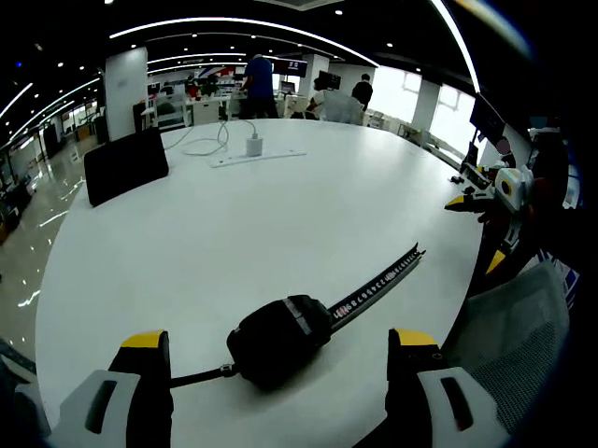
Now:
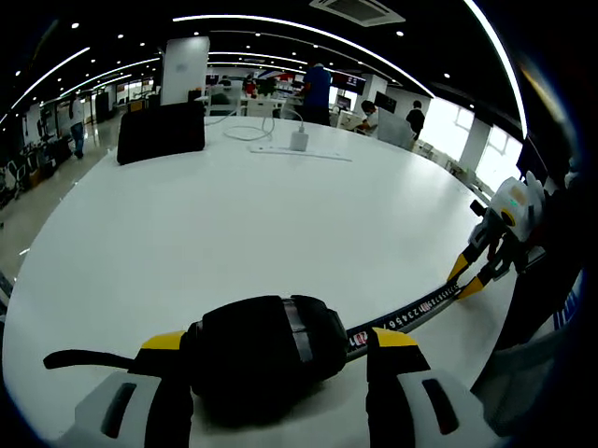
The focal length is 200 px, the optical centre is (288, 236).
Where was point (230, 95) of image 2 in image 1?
[174, 102]
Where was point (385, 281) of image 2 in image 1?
[353, 261]
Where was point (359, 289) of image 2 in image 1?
[333, 273]
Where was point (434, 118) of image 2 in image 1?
[382, 86]
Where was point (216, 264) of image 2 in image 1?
[219, 281]
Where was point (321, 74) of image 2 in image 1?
[262, 64]
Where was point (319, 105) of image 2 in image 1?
[263, 96]
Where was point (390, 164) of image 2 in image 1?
[342, 147]
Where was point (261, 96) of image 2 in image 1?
[205, 97]
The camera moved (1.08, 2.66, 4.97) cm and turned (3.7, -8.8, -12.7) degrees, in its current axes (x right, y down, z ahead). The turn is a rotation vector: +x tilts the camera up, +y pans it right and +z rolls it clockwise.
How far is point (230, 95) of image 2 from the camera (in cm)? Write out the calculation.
Match in image 1: (174, 102)
Lens distortion: too large to triangulate
Depth by eye ≈ 234.3 cm
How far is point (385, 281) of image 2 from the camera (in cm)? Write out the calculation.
Match in image 1: (353, 261)
Lens distortion: too large to triangulate
Depth by eye ≈ 21.1 cm
